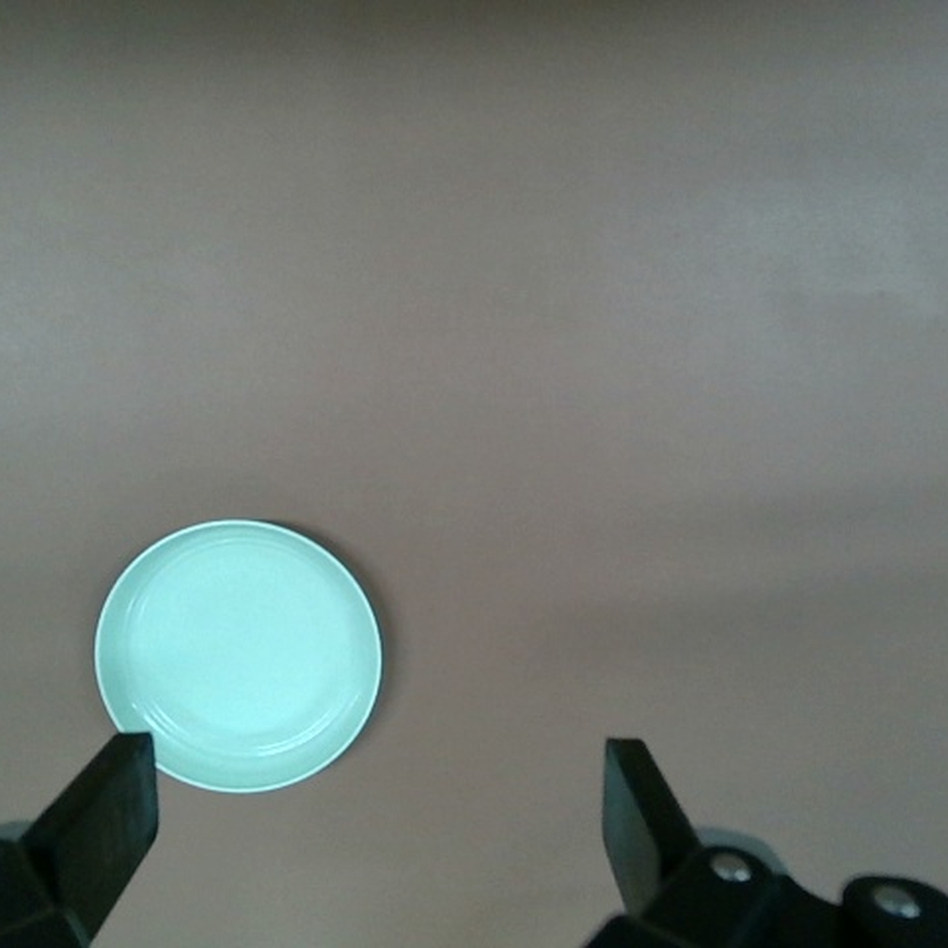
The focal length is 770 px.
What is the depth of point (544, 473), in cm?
54.9
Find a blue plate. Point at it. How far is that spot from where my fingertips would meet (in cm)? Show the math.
Where the fingertips would meet: pixel (387, 755), depth ≈ 16.4 cm
Blue plate: pixel (237, 642), depth ≈ 55.3 cm
Forward = object depth − fingertip depth = 55.3 − 16.4 = 38.9 cm
Right of the fingertips ≈ -13.4 cm
Down from the fingertips ≈ 6.0 cm
Distance = √(forward² + right² + down²) = √(38.9² + (-13.4)² + 6.0²) = 41.6 cm
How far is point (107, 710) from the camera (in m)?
0.560
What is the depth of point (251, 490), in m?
0.543
